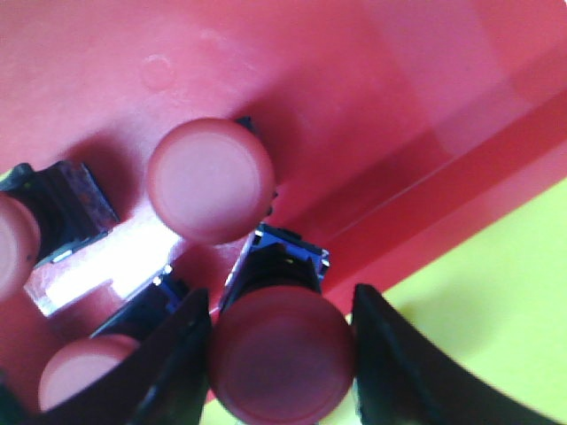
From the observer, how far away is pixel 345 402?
22.2cm

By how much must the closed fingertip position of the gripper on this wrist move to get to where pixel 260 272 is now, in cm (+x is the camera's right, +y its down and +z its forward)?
(-0.9, -1.2, 1.0)

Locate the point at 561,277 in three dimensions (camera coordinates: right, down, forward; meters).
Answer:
(0.137, 0.037, 0.215)

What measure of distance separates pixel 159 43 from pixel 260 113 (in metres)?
0.054

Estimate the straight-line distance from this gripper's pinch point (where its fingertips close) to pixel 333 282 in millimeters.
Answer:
71

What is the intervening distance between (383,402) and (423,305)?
138mm

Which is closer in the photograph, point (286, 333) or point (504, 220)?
point (286, 333)

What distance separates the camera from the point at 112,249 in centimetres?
20.9

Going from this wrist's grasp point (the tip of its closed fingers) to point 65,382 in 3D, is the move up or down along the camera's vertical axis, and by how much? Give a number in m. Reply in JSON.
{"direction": "down", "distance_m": 0.023}

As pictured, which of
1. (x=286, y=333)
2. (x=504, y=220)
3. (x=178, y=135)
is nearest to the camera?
(x=286, y=333)

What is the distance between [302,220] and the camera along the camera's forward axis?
20.8cm

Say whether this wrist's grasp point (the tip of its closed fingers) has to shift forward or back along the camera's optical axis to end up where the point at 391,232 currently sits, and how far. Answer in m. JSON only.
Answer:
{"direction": "forward", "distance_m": 0.074}

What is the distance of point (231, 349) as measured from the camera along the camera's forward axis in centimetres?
9.5

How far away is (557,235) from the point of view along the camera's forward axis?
0.211 m

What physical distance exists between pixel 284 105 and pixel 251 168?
7.9 centimetres

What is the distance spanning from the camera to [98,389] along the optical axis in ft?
0.231

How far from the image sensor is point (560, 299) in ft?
0.710

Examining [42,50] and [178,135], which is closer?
[178,135]

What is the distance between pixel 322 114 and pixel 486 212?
0.082 m

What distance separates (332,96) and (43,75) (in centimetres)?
13.0

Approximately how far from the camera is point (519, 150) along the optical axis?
0.609ft

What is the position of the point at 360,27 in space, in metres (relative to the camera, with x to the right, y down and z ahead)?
(0.035, -0.078, 0.196)

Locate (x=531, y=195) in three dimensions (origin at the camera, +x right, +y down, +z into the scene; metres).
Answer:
(0.101, -0.003, 0.178)

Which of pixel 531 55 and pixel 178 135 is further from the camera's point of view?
pixel 531 55

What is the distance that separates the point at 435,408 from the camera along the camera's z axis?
63mm

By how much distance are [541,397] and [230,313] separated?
20.4 cm

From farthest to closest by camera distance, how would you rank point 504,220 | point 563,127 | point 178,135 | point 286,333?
point 504,220 > point 563,127 > point 178,135 > point 286,333
